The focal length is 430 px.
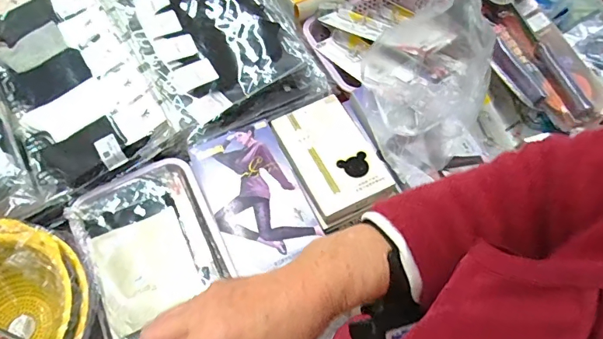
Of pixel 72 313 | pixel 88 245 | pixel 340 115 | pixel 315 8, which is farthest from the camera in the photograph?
pixel 315 8

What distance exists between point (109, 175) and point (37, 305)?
24.5 centimetres

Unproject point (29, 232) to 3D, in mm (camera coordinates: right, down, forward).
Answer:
(-424, 99, 676)

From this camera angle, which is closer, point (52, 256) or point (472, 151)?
point (52, 256)

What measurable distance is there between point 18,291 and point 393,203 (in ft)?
2.256

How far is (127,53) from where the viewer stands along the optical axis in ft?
2.799

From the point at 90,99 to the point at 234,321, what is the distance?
67.9 cm

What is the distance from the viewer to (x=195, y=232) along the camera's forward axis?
74.9cm

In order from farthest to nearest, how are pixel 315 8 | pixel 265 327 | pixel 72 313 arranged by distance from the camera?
pixel 315 8
pixel 72 313
pixel 265 327

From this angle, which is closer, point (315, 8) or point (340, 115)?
point (340, 115)

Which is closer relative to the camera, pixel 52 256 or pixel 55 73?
pixel 52 256

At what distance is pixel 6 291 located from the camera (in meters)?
0.710

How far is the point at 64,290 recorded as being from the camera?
2.124 feet

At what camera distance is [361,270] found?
29.8cm

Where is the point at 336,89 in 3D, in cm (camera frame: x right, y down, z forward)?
(7.1, -16.2, 88.6)

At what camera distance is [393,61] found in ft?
2.738

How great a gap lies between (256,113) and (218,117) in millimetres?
70

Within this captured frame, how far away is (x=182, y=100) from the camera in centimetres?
80.6

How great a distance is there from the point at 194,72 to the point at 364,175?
373 mm

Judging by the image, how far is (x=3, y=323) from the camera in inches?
28.09

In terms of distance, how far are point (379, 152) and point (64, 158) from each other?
1.847 ft

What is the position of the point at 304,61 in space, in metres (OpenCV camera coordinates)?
(0.007, -0.206, 0.825)

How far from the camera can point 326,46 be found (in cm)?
92.6
